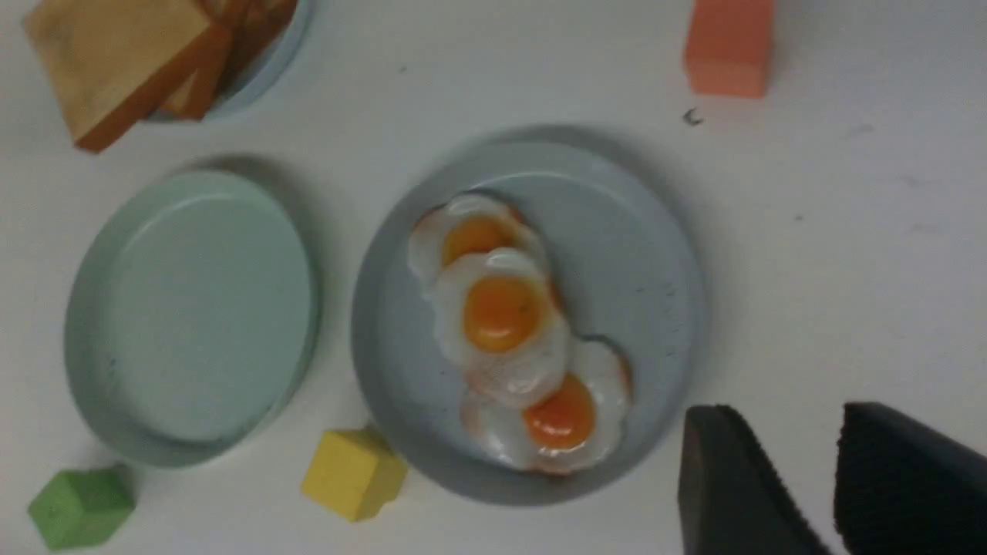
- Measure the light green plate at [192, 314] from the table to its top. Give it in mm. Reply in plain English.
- It stands 18mm high.
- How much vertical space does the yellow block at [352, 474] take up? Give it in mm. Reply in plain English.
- It's 34mm tall.
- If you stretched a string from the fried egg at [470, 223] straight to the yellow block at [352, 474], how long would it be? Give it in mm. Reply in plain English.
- 142mm or so.
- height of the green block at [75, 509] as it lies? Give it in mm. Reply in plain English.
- It's 35mm tall.
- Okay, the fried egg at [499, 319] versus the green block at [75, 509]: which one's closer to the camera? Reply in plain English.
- The fried egg, it seems.
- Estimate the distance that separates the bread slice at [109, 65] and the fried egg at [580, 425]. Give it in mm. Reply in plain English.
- They're about 347mm apart.
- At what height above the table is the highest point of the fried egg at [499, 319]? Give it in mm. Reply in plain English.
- Its top is 24mm up.
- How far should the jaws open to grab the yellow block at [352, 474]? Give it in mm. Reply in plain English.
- Around 47mm across.
